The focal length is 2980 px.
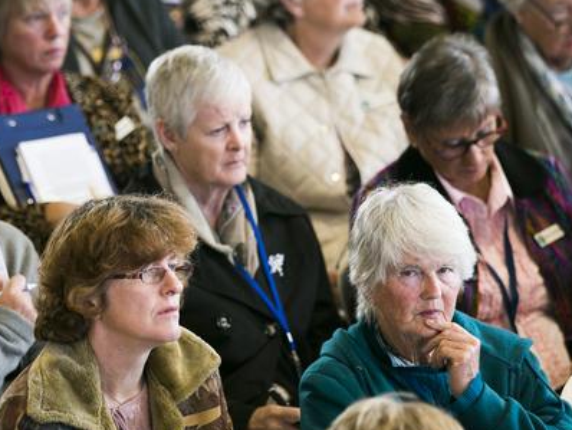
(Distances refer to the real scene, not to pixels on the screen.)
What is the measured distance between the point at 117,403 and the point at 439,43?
206cm

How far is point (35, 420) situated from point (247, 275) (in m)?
1.96

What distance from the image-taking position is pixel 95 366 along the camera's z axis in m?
5.32

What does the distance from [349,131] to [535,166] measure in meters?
1.40

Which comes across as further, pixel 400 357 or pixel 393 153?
pixel 393 153

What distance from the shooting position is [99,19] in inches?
375

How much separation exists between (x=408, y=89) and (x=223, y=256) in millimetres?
614

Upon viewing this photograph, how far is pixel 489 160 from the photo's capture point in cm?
720

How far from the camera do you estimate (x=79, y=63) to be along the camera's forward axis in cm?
913

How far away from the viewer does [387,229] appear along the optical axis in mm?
5453

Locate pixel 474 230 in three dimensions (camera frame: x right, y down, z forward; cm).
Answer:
(45, 4, 708)

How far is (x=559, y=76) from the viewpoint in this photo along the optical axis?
9346 millimetres

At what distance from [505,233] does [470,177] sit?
0.18 metres

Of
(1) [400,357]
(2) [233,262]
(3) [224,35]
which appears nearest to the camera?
(1) [400,357]

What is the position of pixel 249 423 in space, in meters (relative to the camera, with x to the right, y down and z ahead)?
(-0.08, 0.45, 6.41)

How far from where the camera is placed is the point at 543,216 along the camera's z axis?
7.27 meters

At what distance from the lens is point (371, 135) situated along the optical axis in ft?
28.7

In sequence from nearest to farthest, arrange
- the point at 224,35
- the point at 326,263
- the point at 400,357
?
the point at 400,357 → the point at 326,263 → the point at 224,35

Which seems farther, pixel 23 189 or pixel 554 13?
pixel 554 13

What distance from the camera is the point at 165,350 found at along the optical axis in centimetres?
559

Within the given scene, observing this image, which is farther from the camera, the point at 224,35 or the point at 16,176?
the point at 224,35

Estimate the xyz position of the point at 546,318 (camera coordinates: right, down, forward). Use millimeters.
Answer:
(628, 249, 7198)

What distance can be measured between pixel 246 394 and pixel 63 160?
1.39m
